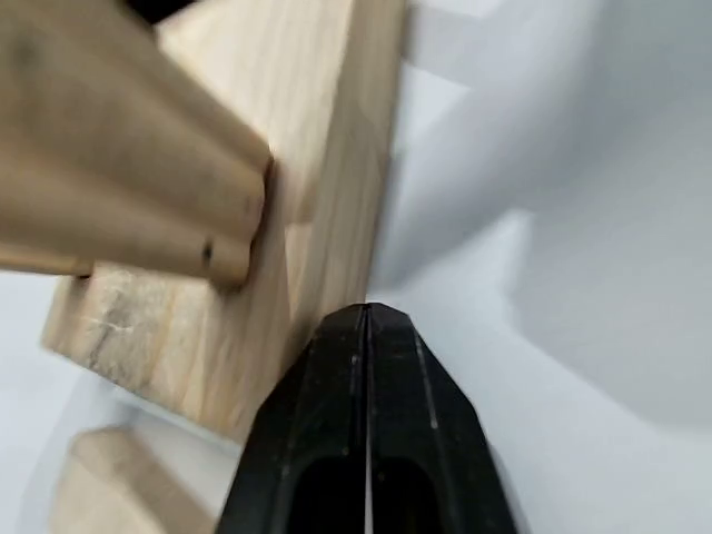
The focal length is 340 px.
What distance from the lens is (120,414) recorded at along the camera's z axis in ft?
0.491

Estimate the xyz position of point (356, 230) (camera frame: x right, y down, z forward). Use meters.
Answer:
(-0.002, -0.019, 0.104)

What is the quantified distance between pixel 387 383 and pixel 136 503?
108mm

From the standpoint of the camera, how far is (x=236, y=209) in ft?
0.294

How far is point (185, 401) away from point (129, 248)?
0.181 feet

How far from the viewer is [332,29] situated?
9.9 centimetres

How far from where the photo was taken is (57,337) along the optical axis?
0.166m

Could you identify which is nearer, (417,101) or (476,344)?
(476,344)

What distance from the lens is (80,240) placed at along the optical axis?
6.2 centimetres

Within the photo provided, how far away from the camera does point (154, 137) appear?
7.0cm

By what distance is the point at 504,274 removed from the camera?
0.302ft

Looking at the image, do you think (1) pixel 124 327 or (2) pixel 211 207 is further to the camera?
(1) pixel 124 327

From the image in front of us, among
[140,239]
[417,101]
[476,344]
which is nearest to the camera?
[140,239]

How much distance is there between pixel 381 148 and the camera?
11.7 centimetres

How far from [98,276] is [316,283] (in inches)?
4.85

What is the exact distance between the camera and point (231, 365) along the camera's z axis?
96 millimetres

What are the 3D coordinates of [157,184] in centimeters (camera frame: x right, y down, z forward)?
(-4.4, -2.3, 7.2)

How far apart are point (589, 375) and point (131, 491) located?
145mm

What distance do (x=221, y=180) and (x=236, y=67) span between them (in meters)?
0.062

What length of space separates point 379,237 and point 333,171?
0.031m

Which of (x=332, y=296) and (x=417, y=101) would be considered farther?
(x=417, y=101)

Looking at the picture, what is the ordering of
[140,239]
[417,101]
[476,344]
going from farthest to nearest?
1. [417,101]
2. [476,344]
3. [140,239]

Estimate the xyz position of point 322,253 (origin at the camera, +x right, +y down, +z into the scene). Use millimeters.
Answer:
(-11, -10, 92)
